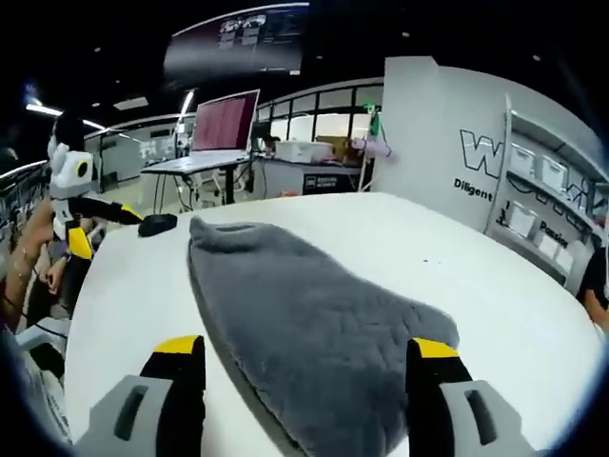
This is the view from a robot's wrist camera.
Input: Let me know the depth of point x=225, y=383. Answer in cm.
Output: Around 13.1cm.
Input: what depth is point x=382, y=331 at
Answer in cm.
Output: Around 15.2cm.
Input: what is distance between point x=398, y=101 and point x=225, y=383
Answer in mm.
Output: Around 2981mm.
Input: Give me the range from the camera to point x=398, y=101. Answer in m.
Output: Around 1.930m.
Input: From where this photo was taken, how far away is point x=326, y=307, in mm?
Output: Around 182mm.
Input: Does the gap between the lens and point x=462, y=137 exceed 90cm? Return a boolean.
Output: True
